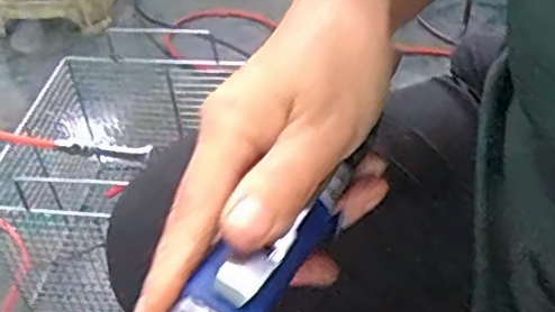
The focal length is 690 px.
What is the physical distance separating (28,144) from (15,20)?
700 millimetres

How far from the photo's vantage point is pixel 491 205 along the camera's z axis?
1.279ft

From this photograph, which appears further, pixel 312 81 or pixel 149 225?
pixel 149 225

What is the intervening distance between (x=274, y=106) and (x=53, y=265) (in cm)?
68.1

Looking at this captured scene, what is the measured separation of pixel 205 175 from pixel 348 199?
0.070 metres

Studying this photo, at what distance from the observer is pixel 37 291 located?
90.6cm

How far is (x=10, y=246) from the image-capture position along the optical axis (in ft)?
3.384

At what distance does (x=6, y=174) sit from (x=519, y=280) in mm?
658

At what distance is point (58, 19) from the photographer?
1.510 metres

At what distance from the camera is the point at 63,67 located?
3.191 ft

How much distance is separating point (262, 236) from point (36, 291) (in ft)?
2.504

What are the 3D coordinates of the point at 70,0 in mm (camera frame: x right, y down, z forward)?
(-451, -336, 1530)

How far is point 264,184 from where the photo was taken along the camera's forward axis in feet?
0.766

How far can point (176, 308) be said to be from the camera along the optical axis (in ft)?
0.736

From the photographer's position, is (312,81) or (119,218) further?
(119,218)

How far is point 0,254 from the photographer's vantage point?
105.4cm

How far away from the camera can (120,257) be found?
405mm

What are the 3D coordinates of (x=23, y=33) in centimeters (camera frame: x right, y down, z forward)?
(-54.1, -25.9, 149.3)

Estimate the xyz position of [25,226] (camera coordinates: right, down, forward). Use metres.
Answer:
(-0.297, 0.083, 0.811)

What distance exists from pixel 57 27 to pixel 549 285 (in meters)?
1.342
